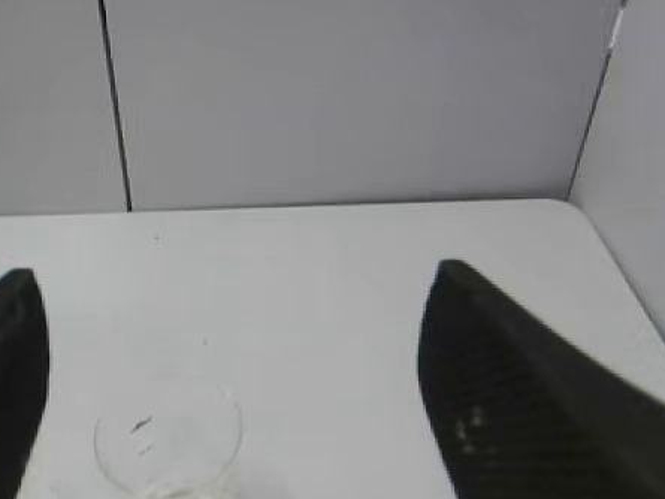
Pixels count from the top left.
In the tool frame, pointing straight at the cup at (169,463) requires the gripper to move down.
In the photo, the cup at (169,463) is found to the left of the gripper.
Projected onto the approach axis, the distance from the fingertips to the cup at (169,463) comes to 23 centimeters.
